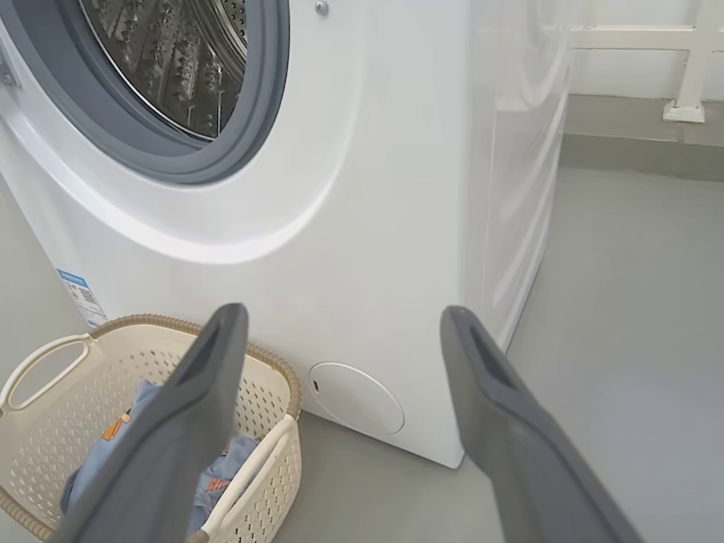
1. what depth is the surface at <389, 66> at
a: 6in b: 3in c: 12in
c
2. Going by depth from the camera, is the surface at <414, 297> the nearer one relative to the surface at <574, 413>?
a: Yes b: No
a
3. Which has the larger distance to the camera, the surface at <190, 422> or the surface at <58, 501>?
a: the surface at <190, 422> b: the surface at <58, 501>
b
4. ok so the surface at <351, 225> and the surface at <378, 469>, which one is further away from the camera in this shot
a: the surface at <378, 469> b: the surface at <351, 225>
a
